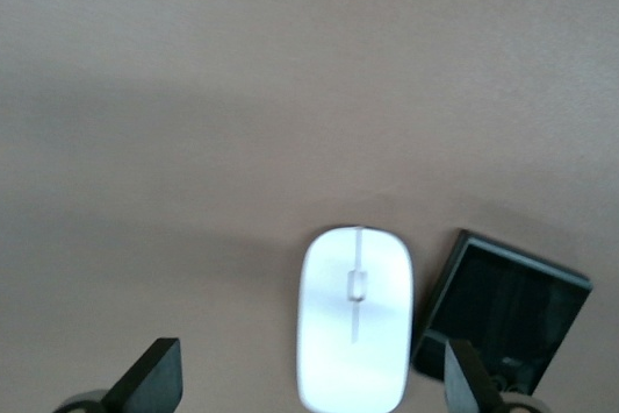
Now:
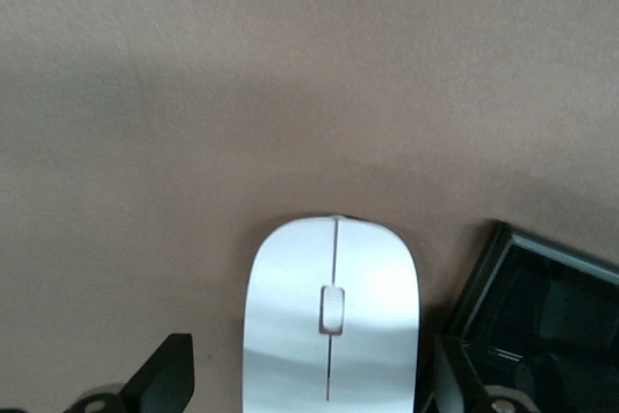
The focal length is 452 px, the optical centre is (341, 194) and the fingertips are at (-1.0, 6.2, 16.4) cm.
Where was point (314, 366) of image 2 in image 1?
[344, 322]
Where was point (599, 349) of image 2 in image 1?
[524, 312]
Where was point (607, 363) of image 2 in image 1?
[530, 322]
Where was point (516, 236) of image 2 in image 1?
[471, 239]
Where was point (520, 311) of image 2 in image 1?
[475, 287]
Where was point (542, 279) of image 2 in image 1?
[489, 266]
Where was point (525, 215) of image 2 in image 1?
[479, 225]
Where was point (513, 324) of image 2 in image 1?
[470, 295]
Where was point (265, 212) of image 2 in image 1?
[311, 224]
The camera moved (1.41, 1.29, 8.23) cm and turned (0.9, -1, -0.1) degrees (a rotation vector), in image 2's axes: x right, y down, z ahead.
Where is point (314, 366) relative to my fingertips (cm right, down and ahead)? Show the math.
In image 1: (344, 322)
Lens distortion: small
With the camera's turn undone = (344, 322) rotated by (-0.9, 1, 0.1) degrees = (352, 330)
Shift in x = 352 - 314 = 38 px
Pixels from centre = 352 - 341 = 11 px
Depth = (focal length × move right - pixels from centre × move ahead) / shift = (452 × 1.41 - 11 × 8.23) / 38 = (637.32 - 90.53) / 38 = 546.79 / 38 = 14.4 cm
Right of the camera = (x - centre x) × depth / focal length = (314 - 341) × 14.4 / 452 = -0.9 cm
Down from the camera = (y - centre y) × depth / focal length = (366 - 194) × 14.4 / 452 = 5.5 cm
From the fingertips = (right, down, depth) - fingertips = (-0.9, 5.5, 14.4) - (-1.0, 6.2, 16.4) = (0.1, -0.7, -2.0) cm
Would closing now pinch that exact spot? yes
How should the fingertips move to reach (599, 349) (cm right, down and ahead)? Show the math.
In image 1: (524, 312)
Lens distortion: small
With the camera's turn undone = (524, 312) rotated by (-0.9, 1, 0.1) degrees = (534, 321)
Shift in x = 534 - 599 = -65 px
Pixels from centre = 534 - 341 = 193 px
Depth = (focal length × move right - pixels from centre × move ahead) / shift = (452 × 1.41 - 193 × 8.23) / (-65) = (637.32 - 1588.39) / (-65) = -951.07 / (-65) = 14.6 cm
Right of the camera = (x - centre x) × depth / focal length = (599 - 341) × 14.6 / 452 = 8.3 cm
Down from the camera = (y - centre y) × depth / focal length = (349 - 194) × 14.6 / 452 = 5.0 cm
From the fingertips = (right, down, depth) - fingertips = (8.3, 5.0, 14.6) - (-1.0, 6.2, 16.4) = (9.3, -1.2, -1.8) cm
Would closing now pinch that exact spot? no
